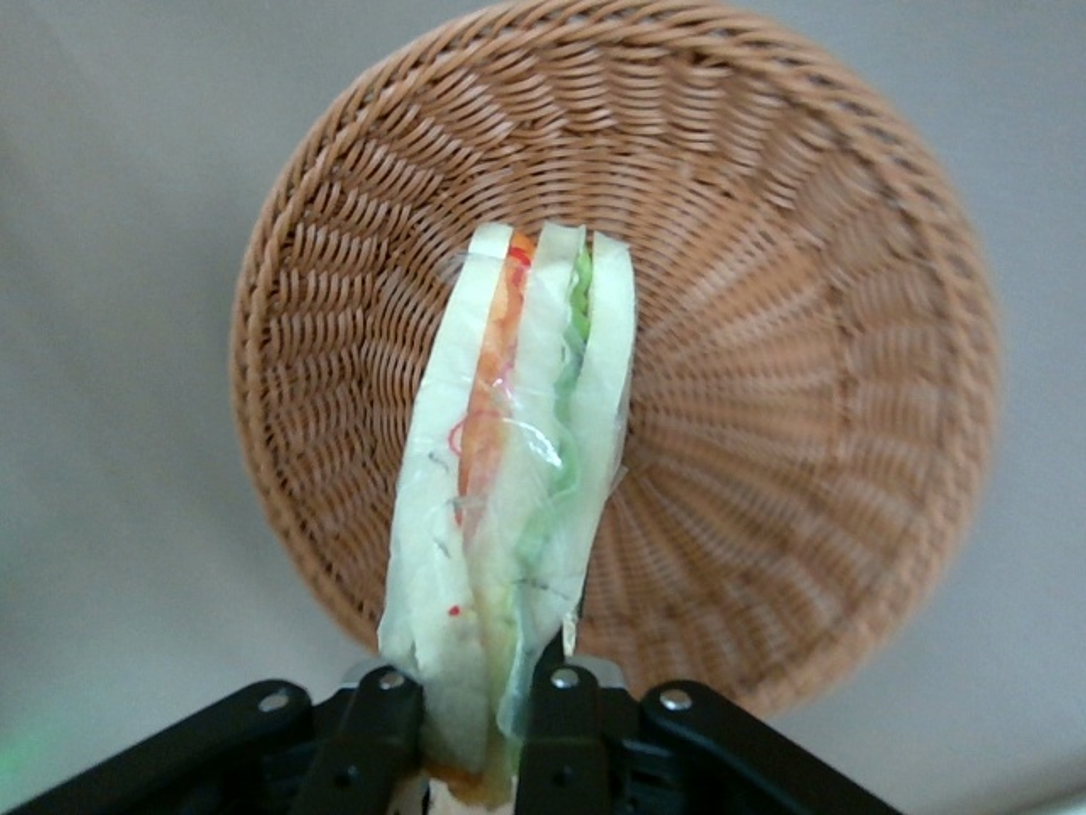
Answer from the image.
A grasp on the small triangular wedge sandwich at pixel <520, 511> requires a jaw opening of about 4.1 centimeters.
